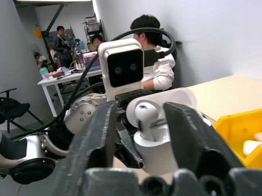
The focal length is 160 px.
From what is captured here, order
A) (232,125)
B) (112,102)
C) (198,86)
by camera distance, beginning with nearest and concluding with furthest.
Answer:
1. (112,102)
2. (232,125)
3. (198,86)

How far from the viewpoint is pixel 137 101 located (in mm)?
123

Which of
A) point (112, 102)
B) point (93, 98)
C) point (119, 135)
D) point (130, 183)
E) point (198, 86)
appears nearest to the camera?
point (130, 183)

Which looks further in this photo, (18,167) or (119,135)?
(18,167)

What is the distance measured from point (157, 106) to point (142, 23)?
1112 millimetres

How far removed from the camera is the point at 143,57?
179 mm

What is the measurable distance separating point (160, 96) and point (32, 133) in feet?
0.835

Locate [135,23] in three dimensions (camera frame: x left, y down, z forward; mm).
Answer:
(-42, -528, 1132)

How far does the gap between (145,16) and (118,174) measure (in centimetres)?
120.6

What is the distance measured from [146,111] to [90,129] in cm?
5.5

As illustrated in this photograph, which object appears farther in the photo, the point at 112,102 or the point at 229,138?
the point at 229,138

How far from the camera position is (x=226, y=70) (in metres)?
0.854

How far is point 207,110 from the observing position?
0.551 meters

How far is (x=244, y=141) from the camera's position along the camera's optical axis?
1.221 ft

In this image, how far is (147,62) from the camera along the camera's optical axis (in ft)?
0.635

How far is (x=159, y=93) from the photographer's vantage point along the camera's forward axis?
0.117 m

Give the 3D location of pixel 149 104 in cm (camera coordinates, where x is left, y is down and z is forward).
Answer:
(-1.5, 0.5, 11.5)

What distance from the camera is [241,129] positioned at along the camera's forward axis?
36.7 cm

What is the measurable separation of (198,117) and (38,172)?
286 mm

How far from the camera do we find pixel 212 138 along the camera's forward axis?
0.062m

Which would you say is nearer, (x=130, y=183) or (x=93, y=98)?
(x=130, y=183)

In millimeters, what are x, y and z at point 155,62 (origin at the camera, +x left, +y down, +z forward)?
(-32, -45, 199)

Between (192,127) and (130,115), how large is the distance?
0.062 m
